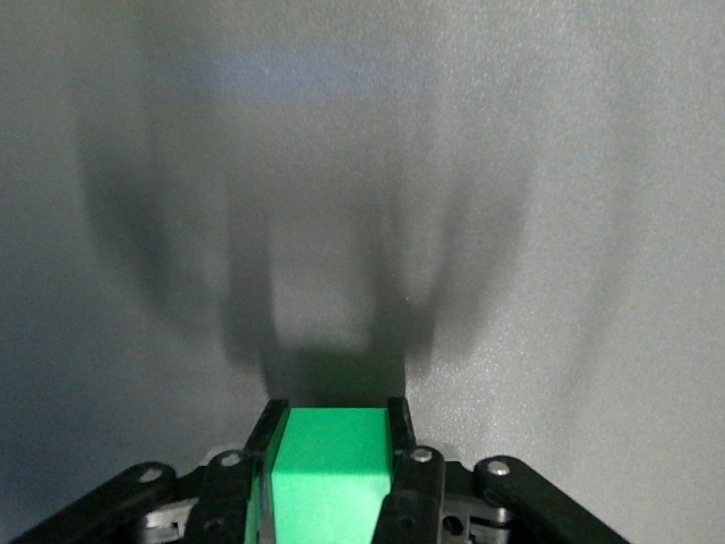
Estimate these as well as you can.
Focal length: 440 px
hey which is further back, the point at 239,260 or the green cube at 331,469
point at 239,260
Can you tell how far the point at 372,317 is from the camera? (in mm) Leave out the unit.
153
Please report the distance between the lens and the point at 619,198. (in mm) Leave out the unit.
130
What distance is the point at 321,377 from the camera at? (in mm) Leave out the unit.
163
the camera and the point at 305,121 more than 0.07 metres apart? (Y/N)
Y.
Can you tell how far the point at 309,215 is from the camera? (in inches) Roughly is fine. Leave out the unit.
6
